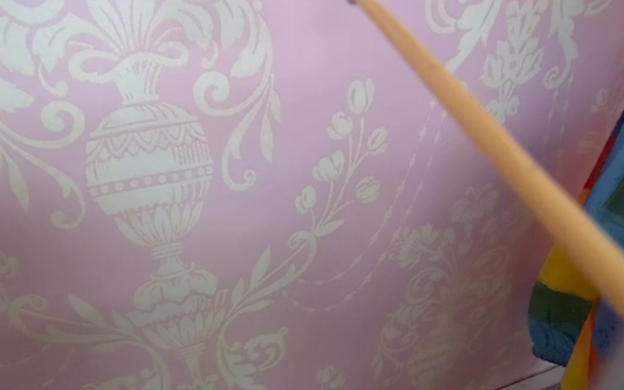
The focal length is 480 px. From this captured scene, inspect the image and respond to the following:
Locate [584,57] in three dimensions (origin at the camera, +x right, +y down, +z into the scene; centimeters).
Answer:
(22.4, -10.2, 41.6)

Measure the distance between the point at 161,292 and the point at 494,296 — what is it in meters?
0.368

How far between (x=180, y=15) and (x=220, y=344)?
0.830ft

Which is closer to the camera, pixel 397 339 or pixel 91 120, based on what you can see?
pixel 91 120

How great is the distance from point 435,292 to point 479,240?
6.6 cm

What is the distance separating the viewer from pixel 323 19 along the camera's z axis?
315 millimetres

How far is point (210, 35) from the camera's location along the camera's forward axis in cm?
29.3

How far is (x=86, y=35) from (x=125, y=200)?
0.097 meters

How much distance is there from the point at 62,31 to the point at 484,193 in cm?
35.5

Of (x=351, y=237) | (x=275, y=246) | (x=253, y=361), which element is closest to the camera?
(x=275, y=246)

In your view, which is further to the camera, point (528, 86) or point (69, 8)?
point (528, 86)

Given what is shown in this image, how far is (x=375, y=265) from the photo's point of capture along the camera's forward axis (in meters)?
0.436

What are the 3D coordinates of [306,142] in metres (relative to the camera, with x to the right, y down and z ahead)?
(-0.004, -0.033, 0.351)

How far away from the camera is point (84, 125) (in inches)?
11.31

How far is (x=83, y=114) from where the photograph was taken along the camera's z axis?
284 millimetres

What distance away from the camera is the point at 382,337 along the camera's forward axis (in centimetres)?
49.1

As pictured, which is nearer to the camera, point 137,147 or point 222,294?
point 137,147

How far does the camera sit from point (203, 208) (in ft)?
1.122

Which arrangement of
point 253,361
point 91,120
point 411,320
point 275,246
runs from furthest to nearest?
point 411,320 → point 253,361 → point 275,246 → point 91,120

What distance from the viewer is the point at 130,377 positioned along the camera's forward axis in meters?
0.387

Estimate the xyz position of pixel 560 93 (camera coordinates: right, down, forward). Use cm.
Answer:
(21.0, -7.7, 42.4)

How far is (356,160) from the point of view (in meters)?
0.374

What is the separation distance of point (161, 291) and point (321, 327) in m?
0.162
